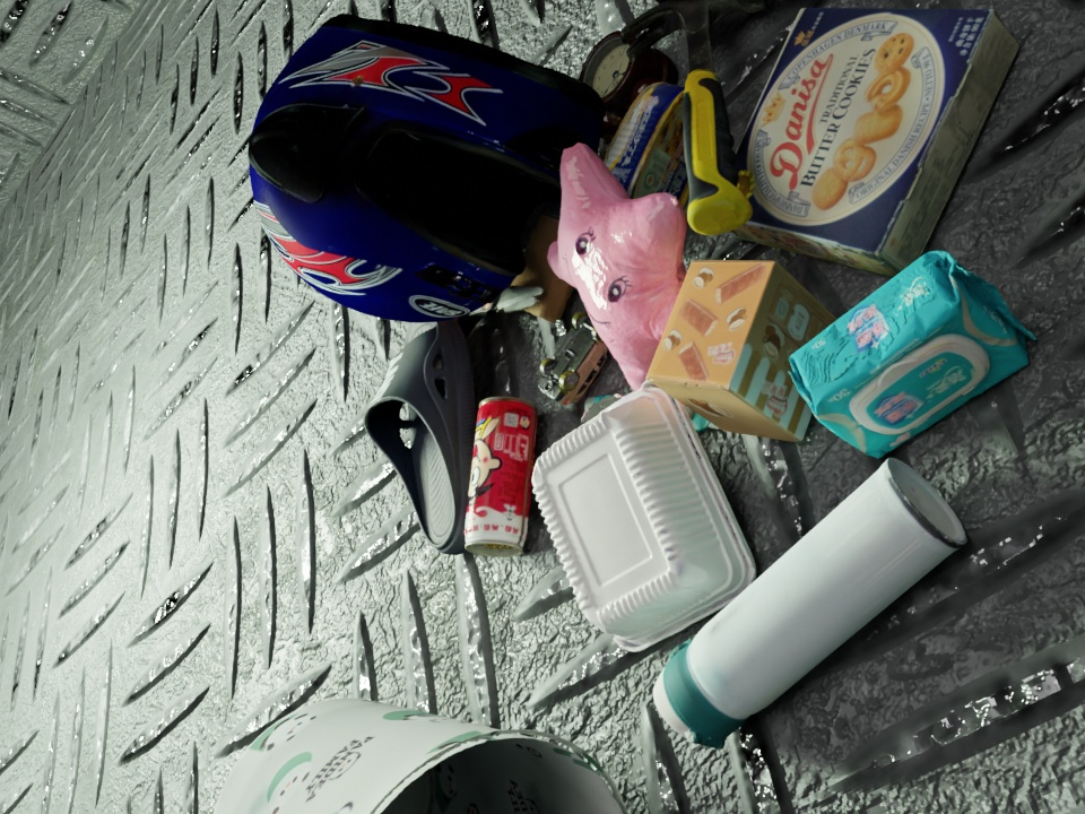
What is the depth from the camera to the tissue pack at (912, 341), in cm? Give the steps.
Opposite edges: (821, 424), (998, 291)
True size across the line of sight: about 13.5 cm
Size in the image = sqrt((998 - 821)^2 + (424 - 291)^2) = 221 px
Focal length: about 1040 px
Distance = focal length * true size / size in the image = 1040 * 13.5 / 221 = 63.5 cm
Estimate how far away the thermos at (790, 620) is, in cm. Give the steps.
Opposite edges: (663, 719), (939, 491)
True size across the line of sight: about 22.4 cm
Size in the image = sqrt((939 - 663)^2 + (719 - 491)^2) = 358 px
Distance = focal length * true size / size in the image = 1040 * 22.4 / 358 = 65.1 cm
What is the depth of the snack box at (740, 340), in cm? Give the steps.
Opposite edges: (779, 264), (717, 426)
True size across the line of sight: about 12.1 cm
Size in the image = sqrt((779 - 717)^2 + (426 - 264)^2) = 173 px
Distance = focal length * true size / size in the image = 1040 * 12.1 / 173 = 72.7 cm
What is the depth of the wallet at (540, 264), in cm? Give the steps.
Opposite edges: (557, 224), (526, 310)
True size across the line of sight: about 8.6 cm
Size in the image = sqrt((557 - 526)^2 + (310 - 224)^2) = 91 px
Distance = focal length * true size / size in the image = 1040 * 8.6 / 91 = 98.3 cm
